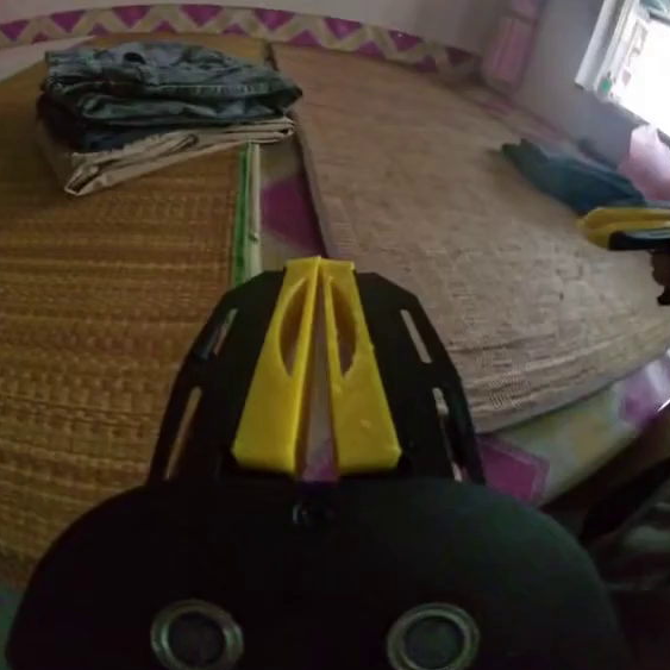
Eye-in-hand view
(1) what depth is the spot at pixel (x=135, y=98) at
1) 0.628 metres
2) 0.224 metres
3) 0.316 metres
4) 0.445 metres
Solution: 3
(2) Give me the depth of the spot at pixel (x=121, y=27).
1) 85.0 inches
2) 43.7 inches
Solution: 2
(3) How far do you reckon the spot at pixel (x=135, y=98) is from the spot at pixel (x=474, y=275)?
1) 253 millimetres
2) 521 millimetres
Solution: 2
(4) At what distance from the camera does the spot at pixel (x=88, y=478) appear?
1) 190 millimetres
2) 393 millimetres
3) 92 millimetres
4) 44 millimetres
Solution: 1
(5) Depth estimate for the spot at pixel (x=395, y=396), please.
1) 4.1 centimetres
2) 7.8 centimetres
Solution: 2
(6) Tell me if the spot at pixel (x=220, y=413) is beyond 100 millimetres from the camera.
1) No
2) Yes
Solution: 1
